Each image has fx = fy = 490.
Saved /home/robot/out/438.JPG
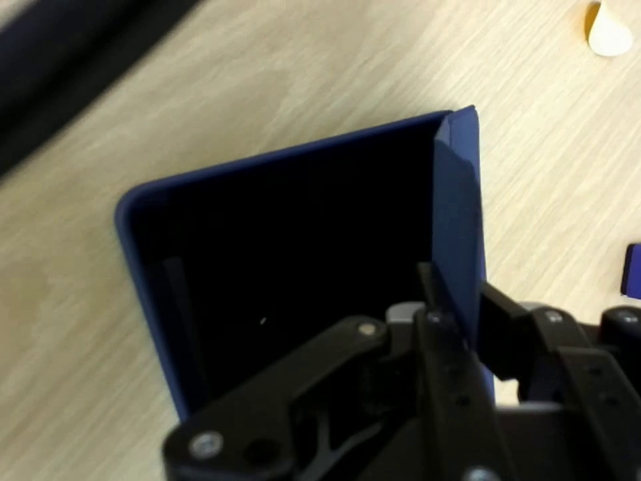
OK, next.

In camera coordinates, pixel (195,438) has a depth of 3.4 inches.
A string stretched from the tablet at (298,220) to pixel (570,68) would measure 10.2 inches.
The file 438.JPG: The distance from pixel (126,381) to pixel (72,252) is 2.3 inches.
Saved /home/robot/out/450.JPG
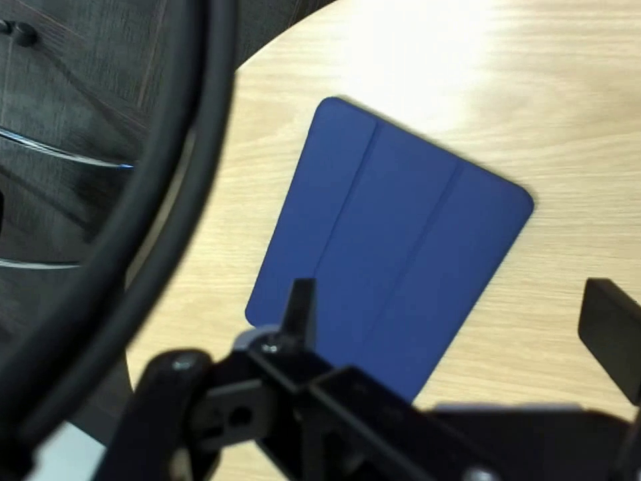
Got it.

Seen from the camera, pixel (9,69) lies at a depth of 62.1 inches.
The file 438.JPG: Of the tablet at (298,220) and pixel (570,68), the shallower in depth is the tablet at (298,220).
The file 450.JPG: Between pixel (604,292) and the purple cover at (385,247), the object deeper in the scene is the purple cover at (385,247).
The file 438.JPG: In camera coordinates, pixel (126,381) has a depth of 8.4 inches.
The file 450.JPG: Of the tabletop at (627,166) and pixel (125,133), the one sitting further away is pixel (125,133).
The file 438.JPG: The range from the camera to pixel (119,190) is 7.9 inches.
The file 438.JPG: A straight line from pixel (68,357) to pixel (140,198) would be 2.7 inches long.
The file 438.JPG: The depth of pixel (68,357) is 7.9 inches.
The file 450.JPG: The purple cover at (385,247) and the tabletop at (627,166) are 8.0 inches apart.
